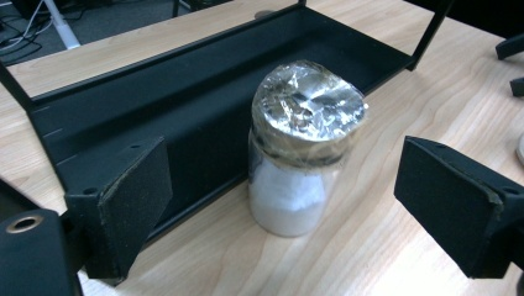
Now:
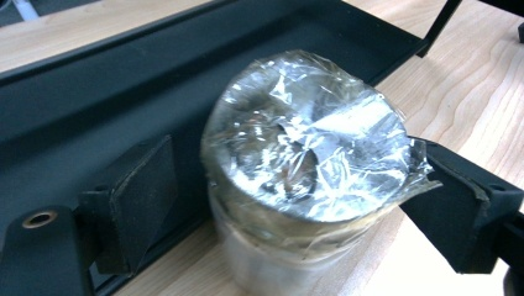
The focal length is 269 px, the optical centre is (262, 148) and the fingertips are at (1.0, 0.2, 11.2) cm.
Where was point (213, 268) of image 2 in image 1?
[243, 216]
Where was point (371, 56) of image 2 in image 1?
[367, 69]
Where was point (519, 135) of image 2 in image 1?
[487, 132]
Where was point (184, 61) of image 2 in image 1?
[216, 70]
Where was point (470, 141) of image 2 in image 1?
[445, 135]
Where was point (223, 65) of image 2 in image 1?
[249, 75]
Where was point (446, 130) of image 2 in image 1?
[427, 127]
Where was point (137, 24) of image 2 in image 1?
[180, 43]
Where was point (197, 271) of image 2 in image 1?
[231, 218]
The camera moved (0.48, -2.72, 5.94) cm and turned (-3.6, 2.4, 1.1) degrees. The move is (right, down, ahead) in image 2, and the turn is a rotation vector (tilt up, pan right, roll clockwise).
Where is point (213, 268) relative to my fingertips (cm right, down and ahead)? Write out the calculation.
In image 1: (243, 216)
Lens distortion: small
With the camera's turn undone = (243, 216) rotated by (3.6, -2.4, -1.1) degrees = (233, 199)
Parallax in y = 199 - 268 = -69 px
Pixels from centre = 199 - 148 = 51 px
Depth = (focal length * move down - pixels from centre * move ahead) / parallax = (269 * (-2.72) - 51 * 5.94) / (-69) = (-731.68 - 302.94) / (-69) = -1034.62 / (-69) = 15.0 cm
Right of the camera = (x - centre x) * depth / focal length = (213 - 262) * 15.0 / 269 = -2.7 cm
Down from the camera = (y - centre y) * depth / focal length = (268 - 148) * 15.0 / 269 = 6.7 cm
From the fingertips = (right, down, depth) - fingertips = (-2.7, 6.7, 15.0) - (1.0, 0.2, 11.2) = (-3.7, 6.5, 3.8) cm
Between the fingers? no
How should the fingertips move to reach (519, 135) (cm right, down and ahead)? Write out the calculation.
In image 1: (487, 132)
Lens distortion: small
With the camera's turn undone = (487, 132) rotated by (3.6, -2.4, -1.1) degrees = (469, 112)
Parallax in x = 469 - 519 = -50 px
Pixels from centre = 469 - 262 = 207 px
Depth = (focal length * move right - pixels from centre * move ahead) / parallax = (269 * 0.48 - 207 * 5.94) / (-50) = (129.12 - 1229.58) / (-50) = -1100.46 / (-50) = 22.0 cm
Right of the camera: about 21.3 cm
Down from the camera: about -1.1 cm
From the fingertips = (right, down, depth) - fingertips = (21.3, -1.1, 22.0) - (1.0, 0.2, 11.2) = (20.3, -1.3, 10.8) cm
Between the fingers? no
